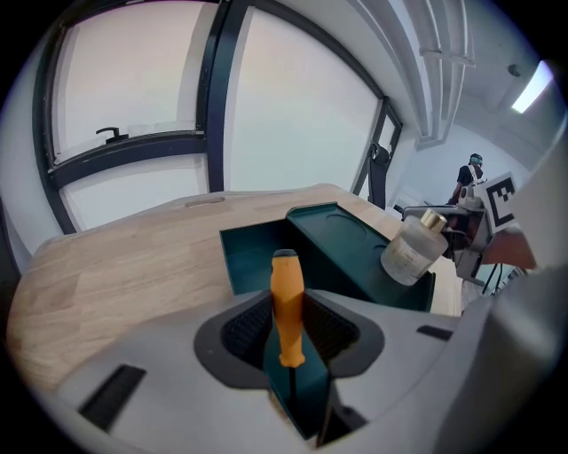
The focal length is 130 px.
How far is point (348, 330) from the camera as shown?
57 millimetres

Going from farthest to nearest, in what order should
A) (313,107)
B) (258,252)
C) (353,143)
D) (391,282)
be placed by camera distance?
(353,143)
(313,107)
(258,252)
(391,282)

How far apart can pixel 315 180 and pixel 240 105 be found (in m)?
0.820

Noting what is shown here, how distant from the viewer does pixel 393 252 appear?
13.6 cm

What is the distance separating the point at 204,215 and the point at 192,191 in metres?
0.441

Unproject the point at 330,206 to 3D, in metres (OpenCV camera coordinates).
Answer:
(0.095, -0.043, 0.264)

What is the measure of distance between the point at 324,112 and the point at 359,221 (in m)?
0.993

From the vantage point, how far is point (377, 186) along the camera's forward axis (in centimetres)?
86.6

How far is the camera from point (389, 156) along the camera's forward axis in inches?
36.09

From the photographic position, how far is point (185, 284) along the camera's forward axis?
15.4 cm

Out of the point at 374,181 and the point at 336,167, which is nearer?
the point at 374,181

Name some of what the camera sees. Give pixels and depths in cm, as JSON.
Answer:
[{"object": "orange-handled screwdriver", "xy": [287, 301], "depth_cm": 10.1}]

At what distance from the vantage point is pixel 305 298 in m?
0.100

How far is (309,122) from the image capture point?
2.505 ft

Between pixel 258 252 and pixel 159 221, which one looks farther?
pixel 159 221

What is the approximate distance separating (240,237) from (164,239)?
16.3 cm

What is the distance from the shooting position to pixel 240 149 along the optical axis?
64.1 cm

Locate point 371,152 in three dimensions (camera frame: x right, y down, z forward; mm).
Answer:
(665, -567, 838)
